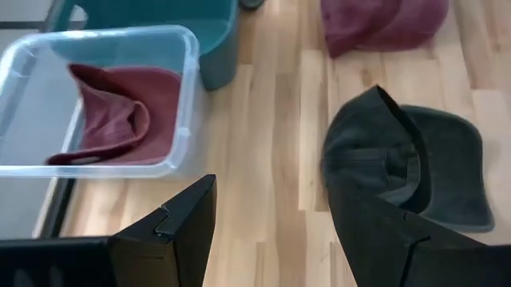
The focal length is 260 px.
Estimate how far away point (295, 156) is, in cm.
40.4
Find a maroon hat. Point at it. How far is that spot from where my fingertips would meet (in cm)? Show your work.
Where the fingertips would meet: at (281, 190), depth ≈ 11.0 cm
Maroon hat: at (375, 25), depth ≈ 41.4 cm
Forward = object depth − fingertip depth = 41.4 − 11.0 = 30.4 cm
Right of the fingertips ≈ 18.1 cm
Down from the fingertips ≈ -21.4 cm
Distance = √(forward² + right² + down²) = √(30.4² + 18.1² + (-21.4)²) = 41.3 cm
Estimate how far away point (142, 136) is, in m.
0.36
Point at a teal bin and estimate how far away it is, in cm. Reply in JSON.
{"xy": [208, 16], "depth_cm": 49.1}
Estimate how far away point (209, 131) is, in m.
0.43
